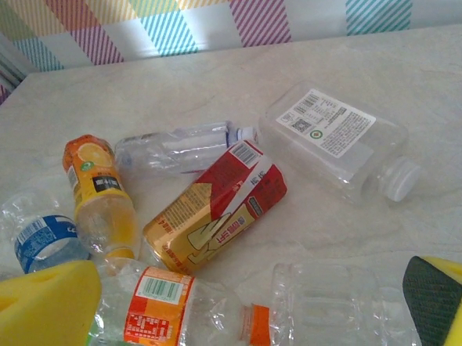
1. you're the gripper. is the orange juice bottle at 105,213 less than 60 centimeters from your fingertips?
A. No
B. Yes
B
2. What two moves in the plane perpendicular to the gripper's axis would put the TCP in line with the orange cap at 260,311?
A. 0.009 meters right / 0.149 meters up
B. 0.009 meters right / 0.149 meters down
B
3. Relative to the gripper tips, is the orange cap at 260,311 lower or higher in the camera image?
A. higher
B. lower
B
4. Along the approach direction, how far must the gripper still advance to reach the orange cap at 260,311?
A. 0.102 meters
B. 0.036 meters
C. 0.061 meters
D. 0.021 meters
A
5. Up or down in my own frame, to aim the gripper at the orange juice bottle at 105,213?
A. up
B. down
B
